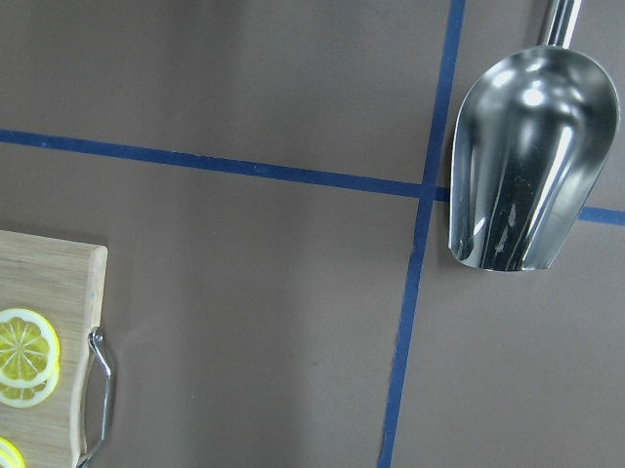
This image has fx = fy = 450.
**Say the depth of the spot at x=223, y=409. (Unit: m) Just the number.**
0.348

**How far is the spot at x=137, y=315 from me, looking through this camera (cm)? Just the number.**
34.7

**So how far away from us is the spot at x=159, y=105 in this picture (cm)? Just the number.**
33.5

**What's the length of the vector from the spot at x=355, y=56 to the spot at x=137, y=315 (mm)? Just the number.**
254

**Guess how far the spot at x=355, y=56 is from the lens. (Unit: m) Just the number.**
0.325

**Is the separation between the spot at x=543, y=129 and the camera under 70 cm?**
yes

